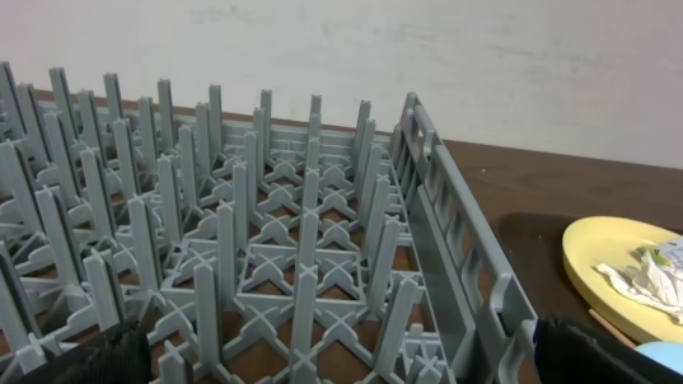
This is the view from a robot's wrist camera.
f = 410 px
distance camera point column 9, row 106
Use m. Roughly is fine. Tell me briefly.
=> Roughly 0.42 m.
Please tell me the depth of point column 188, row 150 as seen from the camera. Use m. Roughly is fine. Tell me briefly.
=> Close to 0.37 m.
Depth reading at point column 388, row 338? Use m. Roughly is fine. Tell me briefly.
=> Roughly 0.25 m.
